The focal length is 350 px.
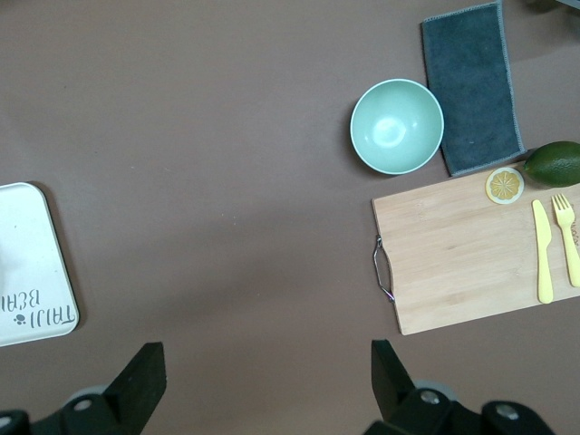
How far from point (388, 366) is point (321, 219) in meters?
0.45

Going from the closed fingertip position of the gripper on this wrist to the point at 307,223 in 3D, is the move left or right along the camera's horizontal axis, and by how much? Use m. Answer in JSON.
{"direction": "right", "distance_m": 0.036}

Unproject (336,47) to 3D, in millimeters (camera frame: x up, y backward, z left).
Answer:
(263, -536, -68)

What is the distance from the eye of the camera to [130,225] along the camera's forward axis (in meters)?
0.58

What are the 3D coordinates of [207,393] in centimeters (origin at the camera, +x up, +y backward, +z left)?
(-30.9, -61.5, 15.0)

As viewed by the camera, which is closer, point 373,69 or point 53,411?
point 373,69

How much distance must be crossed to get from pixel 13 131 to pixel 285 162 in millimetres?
439

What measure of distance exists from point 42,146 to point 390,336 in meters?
0.65

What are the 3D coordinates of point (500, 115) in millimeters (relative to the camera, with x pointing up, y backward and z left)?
(162, -544, -326)

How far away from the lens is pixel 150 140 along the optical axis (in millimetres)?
557

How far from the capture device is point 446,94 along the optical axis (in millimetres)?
541

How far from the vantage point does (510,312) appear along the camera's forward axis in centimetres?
58.4

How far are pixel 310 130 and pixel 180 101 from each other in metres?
0.21

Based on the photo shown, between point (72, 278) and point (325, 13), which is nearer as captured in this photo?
point (325, 13)

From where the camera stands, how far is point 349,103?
547mm

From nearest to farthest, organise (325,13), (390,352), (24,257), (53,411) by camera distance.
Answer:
(390,352), (325,13), (24,257), (53,411)

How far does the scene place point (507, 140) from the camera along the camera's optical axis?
1.802ft

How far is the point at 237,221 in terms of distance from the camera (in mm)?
573

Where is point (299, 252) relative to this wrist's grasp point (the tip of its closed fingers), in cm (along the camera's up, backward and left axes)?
(0.4, -41.5, -2.3)

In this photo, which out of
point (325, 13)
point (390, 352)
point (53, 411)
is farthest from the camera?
point (53, 411)

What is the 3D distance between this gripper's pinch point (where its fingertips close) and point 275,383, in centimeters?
50.2

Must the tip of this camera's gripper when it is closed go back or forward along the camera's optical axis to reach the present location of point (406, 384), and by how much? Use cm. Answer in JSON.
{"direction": "back", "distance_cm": 5.0}

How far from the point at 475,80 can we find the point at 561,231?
279 mm

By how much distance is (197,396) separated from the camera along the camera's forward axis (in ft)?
2.02

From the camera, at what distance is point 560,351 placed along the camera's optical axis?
1.948 feet

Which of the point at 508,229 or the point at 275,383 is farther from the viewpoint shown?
the point at 275,383

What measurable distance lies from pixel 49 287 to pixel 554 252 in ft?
2.75
